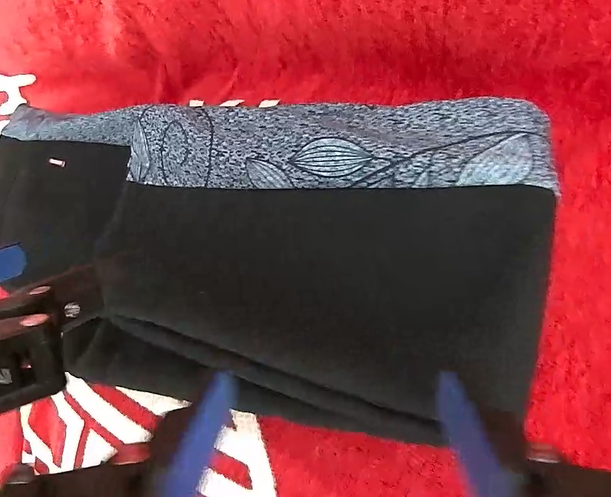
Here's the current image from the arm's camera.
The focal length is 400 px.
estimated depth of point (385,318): 15.3 centimetres.
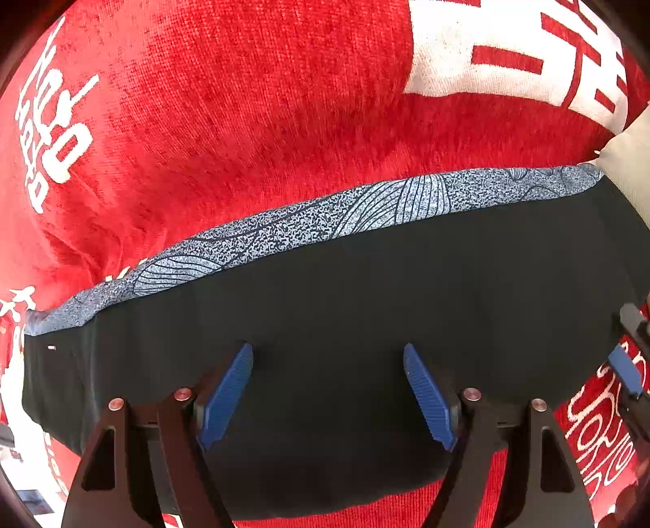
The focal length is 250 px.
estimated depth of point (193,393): 7.3 centimetres.
